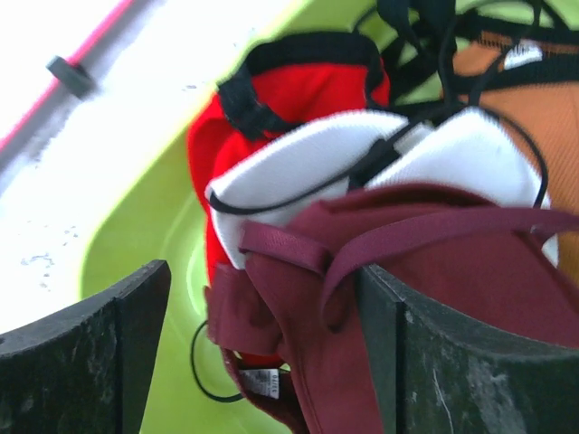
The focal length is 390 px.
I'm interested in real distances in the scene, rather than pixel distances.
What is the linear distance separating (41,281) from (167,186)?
165mm

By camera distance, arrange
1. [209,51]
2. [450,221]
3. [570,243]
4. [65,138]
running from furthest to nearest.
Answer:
1. [65,138]
2. [209,51]
3. [570,243]
4. [450,221]

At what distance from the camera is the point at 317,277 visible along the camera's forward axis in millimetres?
156

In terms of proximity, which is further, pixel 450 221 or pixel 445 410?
pixel 450 221

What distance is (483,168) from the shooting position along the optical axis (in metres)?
0.167

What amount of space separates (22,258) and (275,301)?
26.2 cm

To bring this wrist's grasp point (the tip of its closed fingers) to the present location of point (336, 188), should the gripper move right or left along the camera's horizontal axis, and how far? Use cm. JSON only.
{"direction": "right", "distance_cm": 3.1}

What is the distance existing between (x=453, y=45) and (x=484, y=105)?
0.158 ft

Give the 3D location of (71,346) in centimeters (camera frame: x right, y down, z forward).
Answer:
(-4.4, 2.6, 7.7)

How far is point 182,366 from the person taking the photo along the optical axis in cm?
24.7

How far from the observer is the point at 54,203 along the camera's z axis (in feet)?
1.010

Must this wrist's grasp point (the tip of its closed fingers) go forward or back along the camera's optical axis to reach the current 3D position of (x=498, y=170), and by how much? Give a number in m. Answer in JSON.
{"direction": "forward", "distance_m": 0.020}

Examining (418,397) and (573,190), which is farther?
(573,190)

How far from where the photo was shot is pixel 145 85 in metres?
0.298

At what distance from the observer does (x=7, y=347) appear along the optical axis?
0.067m

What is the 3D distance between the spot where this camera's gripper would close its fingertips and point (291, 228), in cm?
2.2

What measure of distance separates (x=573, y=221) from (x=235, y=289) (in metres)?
0.142

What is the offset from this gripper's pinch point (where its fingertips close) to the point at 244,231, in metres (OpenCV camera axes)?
(-0.007, -0.013, 0.014)

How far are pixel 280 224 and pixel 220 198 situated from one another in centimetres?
2.8

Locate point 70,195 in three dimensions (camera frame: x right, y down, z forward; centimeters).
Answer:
(-17.5, -1.7, 30.5)

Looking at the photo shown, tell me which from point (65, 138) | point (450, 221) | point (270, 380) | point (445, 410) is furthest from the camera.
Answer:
point (65, 138)

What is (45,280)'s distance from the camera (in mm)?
305

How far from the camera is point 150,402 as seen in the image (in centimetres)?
21.4

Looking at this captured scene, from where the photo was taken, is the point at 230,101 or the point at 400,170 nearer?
the point at 400,170

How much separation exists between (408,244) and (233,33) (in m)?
0.220

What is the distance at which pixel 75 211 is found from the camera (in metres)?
0.303

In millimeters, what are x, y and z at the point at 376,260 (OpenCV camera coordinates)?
(33, 17, 148)
